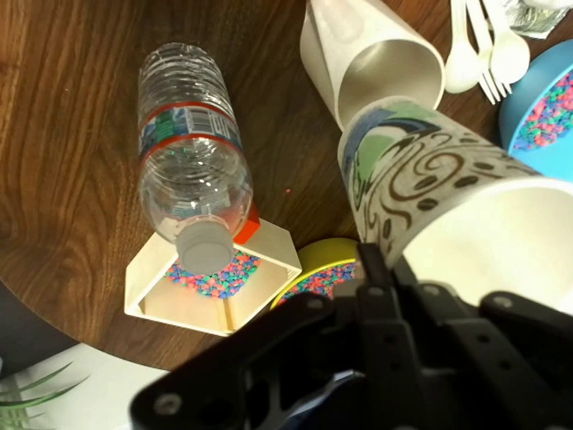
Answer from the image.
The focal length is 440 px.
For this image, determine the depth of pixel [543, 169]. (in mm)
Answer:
489 mm
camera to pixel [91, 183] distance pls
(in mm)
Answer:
411 mm
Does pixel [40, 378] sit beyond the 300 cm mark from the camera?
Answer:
no
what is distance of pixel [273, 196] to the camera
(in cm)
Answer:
47.4 cm
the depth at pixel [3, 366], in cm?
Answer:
122.2 cm
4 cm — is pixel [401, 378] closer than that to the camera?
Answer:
no
